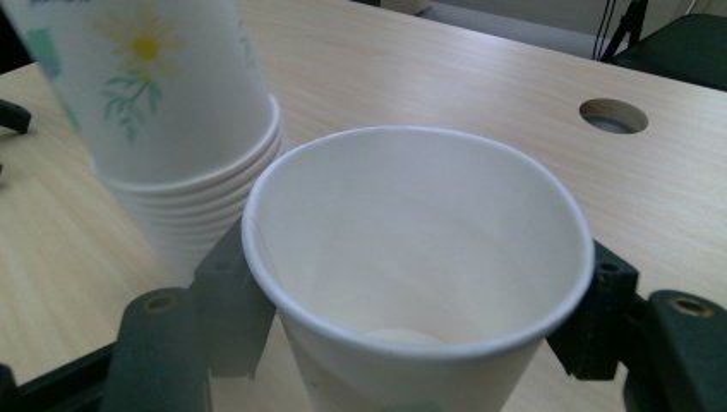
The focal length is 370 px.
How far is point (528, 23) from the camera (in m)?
1.504
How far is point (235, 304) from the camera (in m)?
0.068
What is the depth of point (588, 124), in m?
0.292
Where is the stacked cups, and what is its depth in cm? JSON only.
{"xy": [162, 95], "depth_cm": 10.9}
